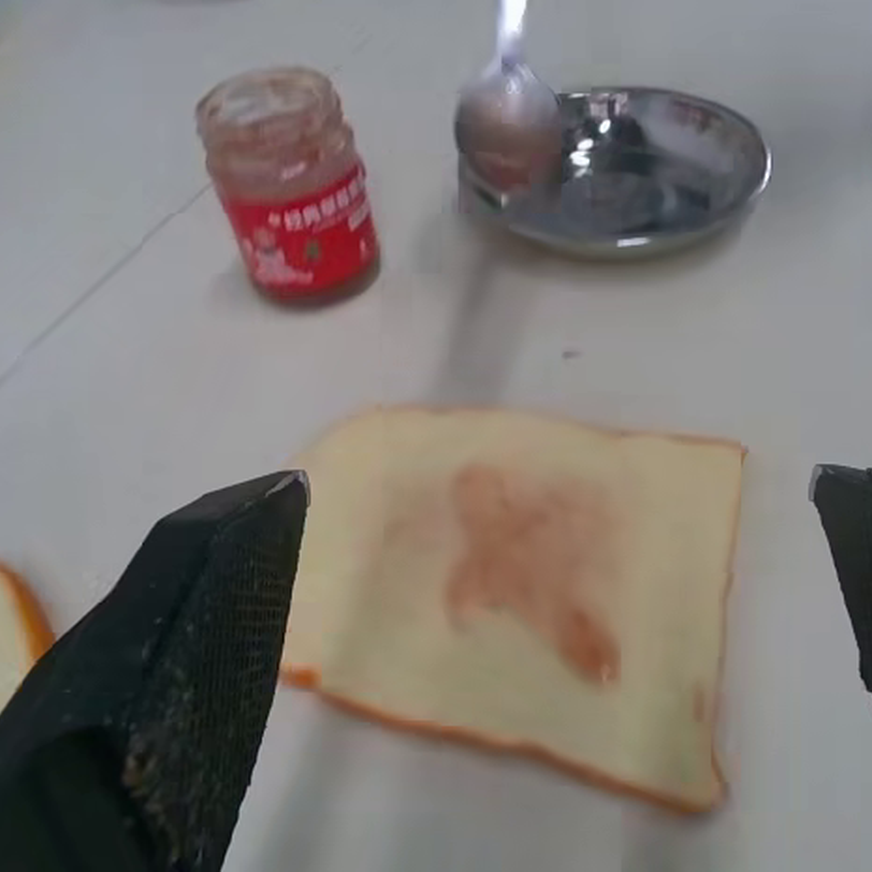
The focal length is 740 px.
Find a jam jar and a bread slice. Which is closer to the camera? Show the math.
Jam jar: at (283, 161), depth ~ 26.6 cm
Bread slice: at (515, 573), depth ~ 21.8 cm
Compare the depths: 21.8 < 26.6
Closer: bread slice
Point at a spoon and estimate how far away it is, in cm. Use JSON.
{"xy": [504, 152], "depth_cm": 34.1}
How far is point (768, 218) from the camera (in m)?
0.340
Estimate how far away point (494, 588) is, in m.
0.216
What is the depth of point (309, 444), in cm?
26.6
